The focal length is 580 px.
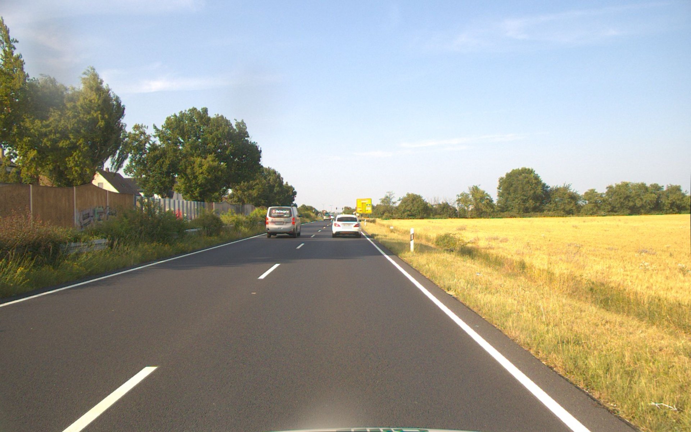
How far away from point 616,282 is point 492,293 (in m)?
5.95

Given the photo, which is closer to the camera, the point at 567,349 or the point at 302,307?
the point at 567,349

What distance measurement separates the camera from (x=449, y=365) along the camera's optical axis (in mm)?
5998

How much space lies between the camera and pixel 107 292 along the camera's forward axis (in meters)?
11.4

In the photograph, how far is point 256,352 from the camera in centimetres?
658

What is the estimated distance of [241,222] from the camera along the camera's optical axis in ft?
131

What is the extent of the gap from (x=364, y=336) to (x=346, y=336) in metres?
0.24

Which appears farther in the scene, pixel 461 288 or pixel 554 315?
pixel 461 288

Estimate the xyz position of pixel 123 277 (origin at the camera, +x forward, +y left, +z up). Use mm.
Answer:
(13922, 5445, -1491)

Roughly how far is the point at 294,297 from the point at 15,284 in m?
5.06

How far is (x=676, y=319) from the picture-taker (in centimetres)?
1150

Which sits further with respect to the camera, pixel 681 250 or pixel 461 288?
pixel 681 250

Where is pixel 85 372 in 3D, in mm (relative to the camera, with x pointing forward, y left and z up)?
(5586, 2552, -1465)

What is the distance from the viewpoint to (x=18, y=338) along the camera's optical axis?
7102mm

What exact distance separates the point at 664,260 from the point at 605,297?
9.47m

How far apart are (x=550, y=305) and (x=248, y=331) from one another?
5349 mm

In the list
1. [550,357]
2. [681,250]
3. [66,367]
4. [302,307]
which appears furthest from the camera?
[681,250]

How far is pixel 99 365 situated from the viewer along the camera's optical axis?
231 inches

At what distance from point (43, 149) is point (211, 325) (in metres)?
50.0

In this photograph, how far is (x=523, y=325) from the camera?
7.82m

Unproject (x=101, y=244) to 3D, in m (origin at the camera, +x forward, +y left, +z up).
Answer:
(16.94, 7.29, -0.89)

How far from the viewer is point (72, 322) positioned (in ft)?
27.2

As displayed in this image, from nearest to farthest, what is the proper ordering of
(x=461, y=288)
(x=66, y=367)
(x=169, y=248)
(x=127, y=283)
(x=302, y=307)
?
(x=66, y=367), (x=302, y=307), (x=461, y=288), (x=127, y=283), (x=169, y=248)
